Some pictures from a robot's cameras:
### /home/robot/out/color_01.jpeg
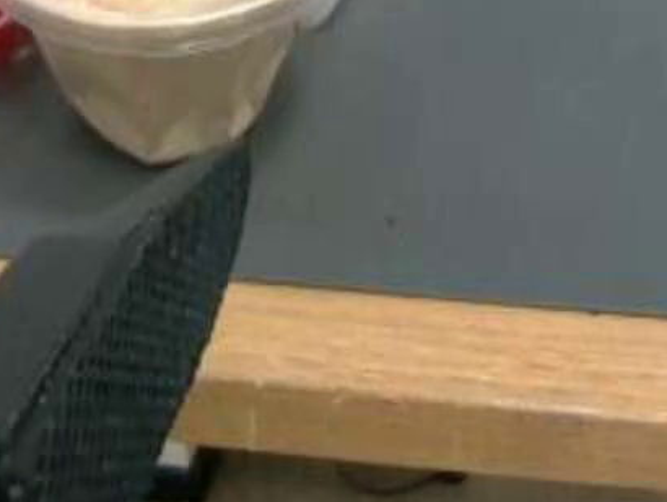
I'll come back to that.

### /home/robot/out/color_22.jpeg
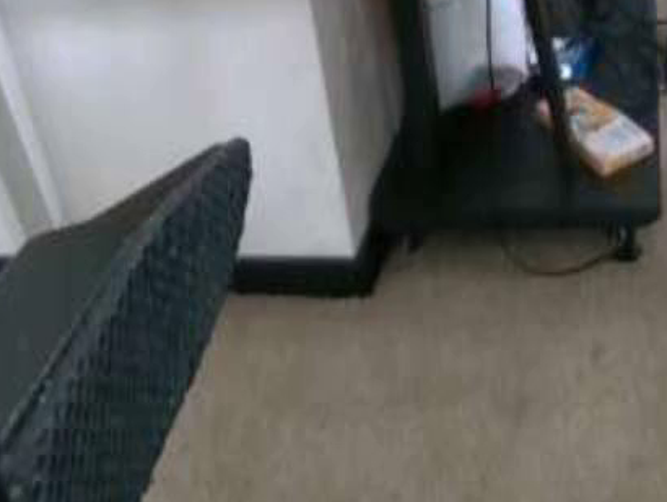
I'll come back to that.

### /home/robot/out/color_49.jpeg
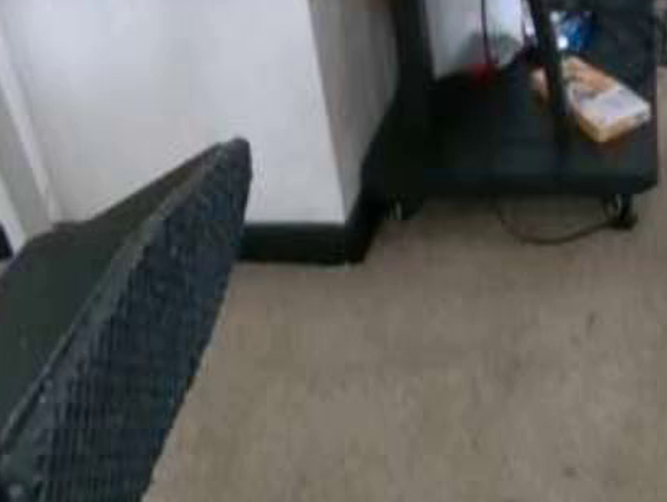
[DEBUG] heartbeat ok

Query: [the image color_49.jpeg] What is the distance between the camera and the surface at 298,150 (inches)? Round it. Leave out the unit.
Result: 42
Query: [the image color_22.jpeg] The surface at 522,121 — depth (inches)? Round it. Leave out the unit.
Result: 47
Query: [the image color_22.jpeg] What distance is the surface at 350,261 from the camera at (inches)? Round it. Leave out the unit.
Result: 44
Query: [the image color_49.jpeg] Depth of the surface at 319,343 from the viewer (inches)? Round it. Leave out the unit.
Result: 40
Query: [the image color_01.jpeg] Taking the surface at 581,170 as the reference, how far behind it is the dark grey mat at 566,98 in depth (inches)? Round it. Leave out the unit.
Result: 2
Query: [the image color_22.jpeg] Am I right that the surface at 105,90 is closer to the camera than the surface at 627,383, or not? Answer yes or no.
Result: No.
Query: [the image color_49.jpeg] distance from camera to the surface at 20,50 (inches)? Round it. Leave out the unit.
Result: 44
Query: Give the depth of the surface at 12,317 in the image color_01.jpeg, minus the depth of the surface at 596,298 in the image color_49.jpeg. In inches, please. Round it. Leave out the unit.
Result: -34
